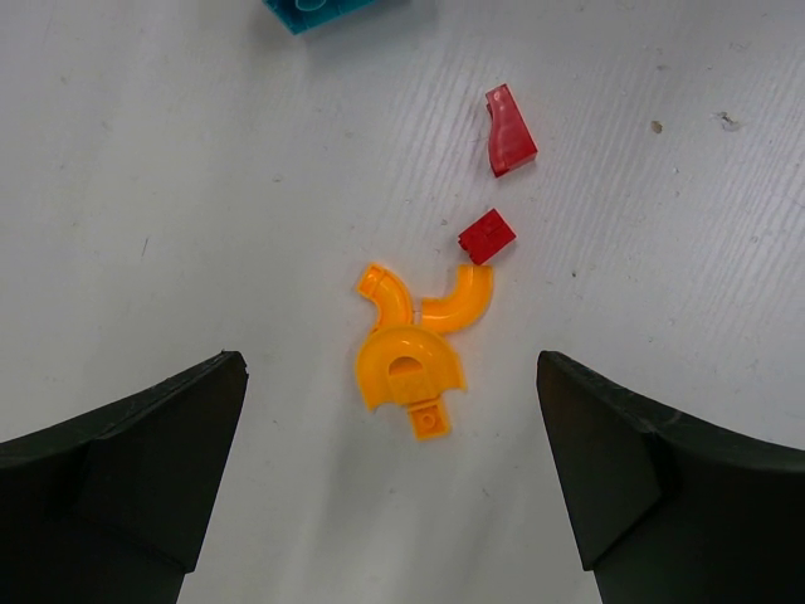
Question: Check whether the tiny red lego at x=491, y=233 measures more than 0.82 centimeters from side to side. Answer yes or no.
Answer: yes

